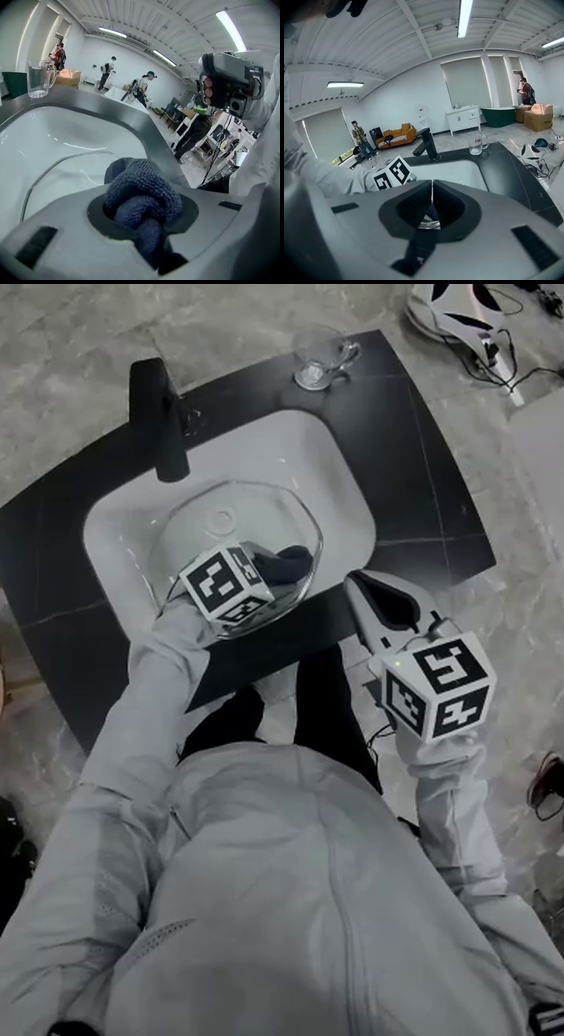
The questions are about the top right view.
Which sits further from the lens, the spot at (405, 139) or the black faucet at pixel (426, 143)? spot at (405, 139)
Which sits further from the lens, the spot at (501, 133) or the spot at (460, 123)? spot at (460, 123)
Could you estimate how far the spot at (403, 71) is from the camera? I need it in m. 2.47
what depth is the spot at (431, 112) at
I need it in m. 2.85
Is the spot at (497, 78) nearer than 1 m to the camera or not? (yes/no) no
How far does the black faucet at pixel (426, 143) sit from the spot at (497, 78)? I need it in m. 3.58
